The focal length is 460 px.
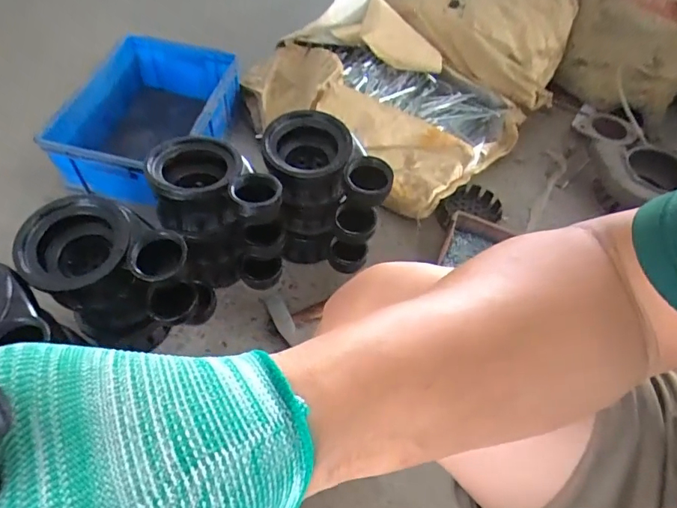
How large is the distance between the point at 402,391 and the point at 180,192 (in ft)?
1.789

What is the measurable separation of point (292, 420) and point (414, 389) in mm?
57

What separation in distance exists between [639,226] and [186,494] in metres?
0.257

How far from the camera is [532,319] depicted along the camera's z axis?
0.220 meters

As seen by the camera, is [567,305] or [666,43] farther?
[666,43]

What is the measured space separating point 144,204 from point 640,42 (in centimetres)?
121.4

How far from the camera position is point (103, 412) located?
118 millimetres

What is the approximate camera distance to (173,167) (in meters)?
0.735

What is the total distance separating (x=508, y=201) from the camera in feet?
3.383

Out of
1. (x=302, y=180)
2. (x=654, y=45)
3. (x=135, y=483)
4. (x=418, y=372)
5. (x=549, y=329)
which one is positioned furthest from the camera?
(x=654, y=45)

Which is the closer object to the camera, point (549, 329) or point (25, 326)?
point (549, 329)

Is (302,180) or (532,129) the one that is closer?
(302,180)

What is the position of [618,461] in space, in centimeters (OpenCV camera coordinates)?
(18.8, 14.0, 31.7)

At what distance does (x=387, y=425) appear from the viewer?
171 mm

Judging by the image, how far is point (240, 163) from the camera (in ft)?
2.350

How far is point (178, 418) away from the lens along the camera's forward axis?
123mm

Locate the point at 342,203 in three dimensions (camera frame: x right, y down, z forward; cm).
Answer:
(0.6, -8.6, 77.8)

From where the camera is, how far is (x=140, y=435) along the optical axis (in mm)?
116

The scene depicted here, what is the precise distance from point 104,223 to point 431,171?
0.670 metres

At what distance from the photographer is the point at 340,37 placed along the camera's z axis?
1148 mm

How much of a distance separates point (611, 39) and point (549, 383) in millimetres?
1186

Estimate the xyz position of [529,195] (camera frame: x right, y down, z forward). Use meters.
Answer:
(0.438, -0.135, 1.068)

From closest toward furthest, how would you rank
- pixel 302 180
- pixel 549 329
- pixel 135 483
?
pixel 135 483
pixel 549 329
pixel 302 180
